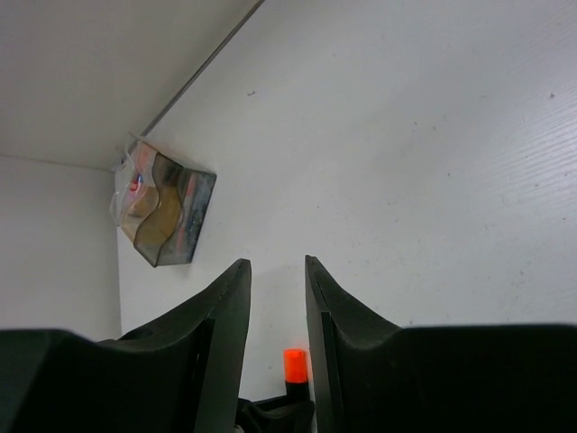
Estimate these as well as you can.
Point (x=177, y=315) sits 8.8 cm from the camera.
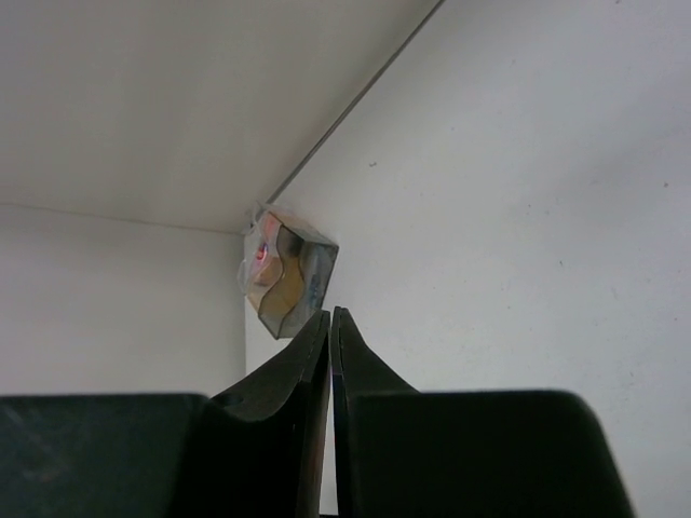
Point (x=578, y=23) sits 34.5 cm from the camera.
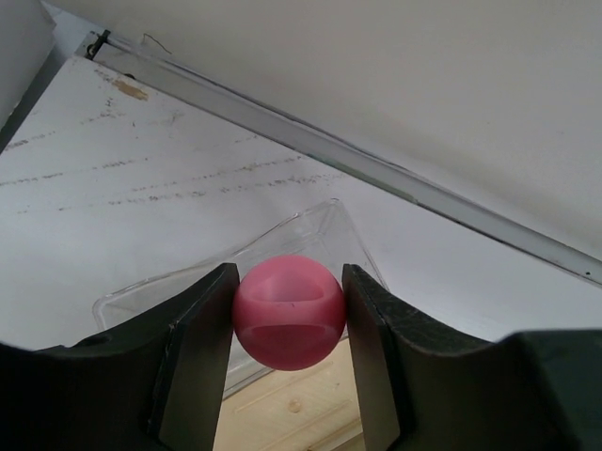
Point (x=26, y=295) sits 25.9 cm from the camera.
